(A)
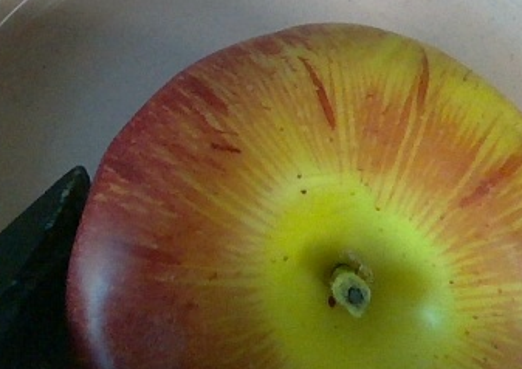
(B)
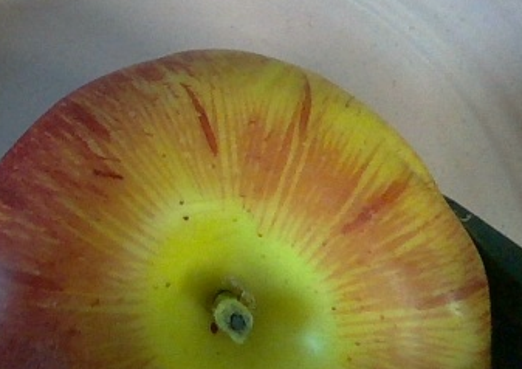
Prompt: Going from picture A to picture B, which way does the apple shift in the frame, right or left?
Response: Left

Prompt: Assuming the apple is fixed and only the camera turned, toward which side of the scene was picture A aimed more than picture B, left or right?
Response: Left

